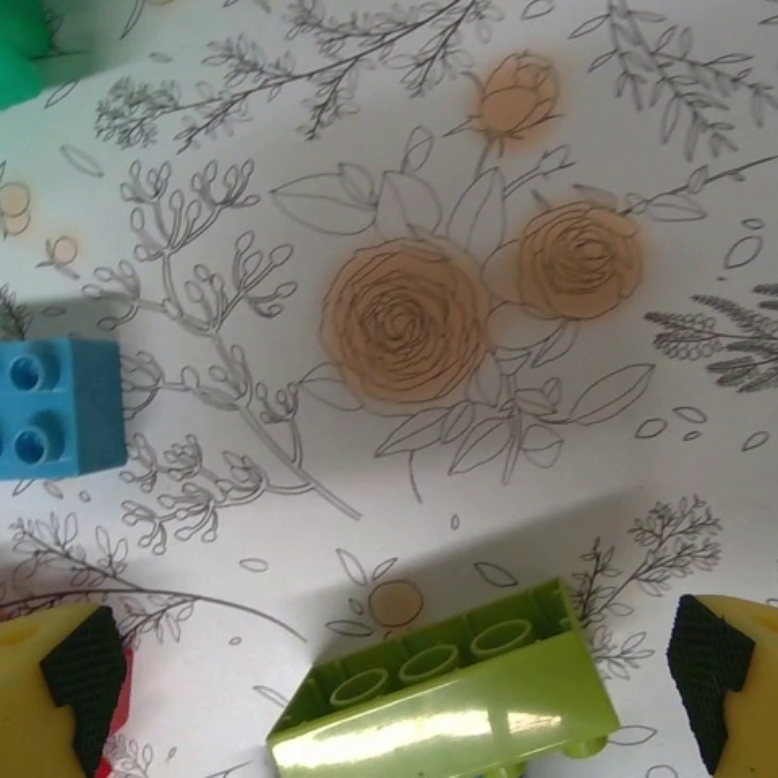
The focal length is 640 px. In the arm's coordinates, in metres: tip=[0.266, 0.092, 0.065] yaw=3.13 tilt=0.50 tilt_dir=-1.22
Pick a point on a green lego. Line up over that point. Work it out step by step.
Green lego: at (493, 688)
Where the gripper would land: (437, 548)
Error right in the image ≈ 0.013 m
Error up in the image ≈ -0.018 m
Image right, in the arm's axes = (cos(yaw), sin(yaw)) = (cos(3.13), sin(3.13)) = (-1.000, 0.012)
Image up, in the arm's axes = (-sin(yaw), cos(yaw)) = (-0.012, -1.000)
Move = error right * image right + error up * image up = 0.013 * (-1.000, 0.012) + (-0.018) * (-0.012, -1.000) = (-0.013, 0.018) m
Goal = tip + move = (0.266, 0.092) + (-0.013, 0.018) = (0.253, 0.110) m
Length of the move = sqrt((-0.013)^2 + 0.018^2) = 0.022 m
Lined up before the move (within 0.02 m)? 0.022 >= 0.02, so no
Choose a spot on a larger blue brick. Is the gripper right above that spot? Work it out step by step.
Larger blue brick: at (29, 409)
Where the gripper would land: (437, 548)
Error right in the image ≈ -0.089 m
Error up in the image ≈ 0.034 m
Image right, in the arm's axes = (cos(yaw), sin(yaw)) = (cos(3.13), sin(3.13)) = (-1.000, 0.012)
Image up, in the arm's axes = (-sin(yaw), cos(yaw)) = (-0.012, -1.000)
Move = error right * image right + error up * image up = -0.089 * (-1.000, 0.012) + 0.034 * (-0.012, -1.000) = (0.089, -0.035) m
Goal = tip + move = (0.266, 0.092) + (0.089, -0.035) = (0.355, 0.057) m
Length of the move = sqrt(0.089^2 + (-0.035)^2) = 0.096 m
Lined up (within 0.02 m)? 0.096 >= 0.02, so no
